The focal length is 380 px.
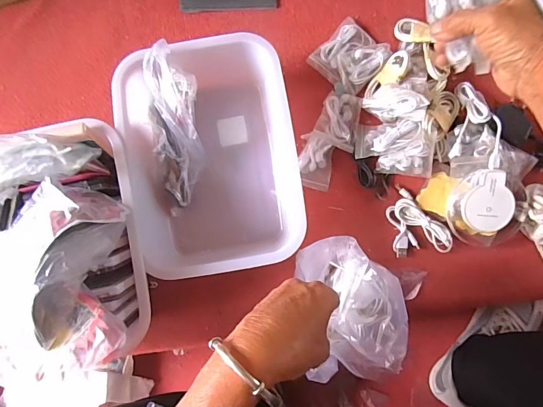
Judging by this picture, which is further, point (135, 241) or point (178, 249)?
point (178, 249)

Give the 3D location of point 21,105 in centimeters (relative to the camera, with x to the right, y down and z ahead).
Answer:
(-37.6, -14.6, 58.6)

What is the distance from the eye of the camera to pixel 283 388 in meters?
0.633

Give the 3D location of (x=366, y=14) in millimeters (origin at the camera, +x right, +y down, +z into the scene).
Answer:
(138, -273, 563)

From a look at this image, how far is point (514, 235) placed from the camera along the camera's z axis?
1.618 feet

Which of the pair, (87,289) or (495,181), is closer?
(87,289)

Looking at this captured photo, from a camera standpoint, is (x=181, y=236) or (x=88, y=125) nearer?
(x=88, y=125)

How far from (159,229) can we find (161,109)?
0.153 m

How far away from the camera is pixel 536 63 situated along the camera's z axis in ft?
0.981

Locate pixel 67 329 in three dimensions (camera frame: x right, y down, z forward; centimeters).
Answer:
(-22.1, 13.7, 40.6)

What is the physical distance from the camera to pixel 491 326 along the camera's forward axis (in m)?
0.577

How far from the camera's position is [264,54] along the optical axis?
487 millimetres

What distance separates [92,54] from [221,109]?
0.216 meters

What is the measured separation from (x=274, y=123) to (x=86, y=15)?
1.140 ft

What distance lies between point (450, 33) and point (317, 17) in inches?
10.98

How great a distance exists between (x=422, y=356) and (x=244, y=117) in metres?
0.504

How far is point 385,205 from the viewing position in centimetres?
51.4

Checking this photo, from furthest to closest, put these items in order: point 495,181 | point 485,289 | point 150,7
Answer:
1. point 150,7
2. point 485,289
3. point 495,181

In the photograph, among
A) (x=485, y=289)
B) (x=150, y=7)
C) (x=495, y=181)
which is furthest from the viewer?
(x=150, y=7)

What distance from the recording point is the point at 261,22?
0.571 m

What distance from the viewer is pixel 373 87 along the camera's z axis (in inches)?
21.10

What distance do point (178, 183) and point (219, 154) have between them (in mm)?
75

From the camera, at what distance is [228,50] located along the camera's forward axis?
1.637ft
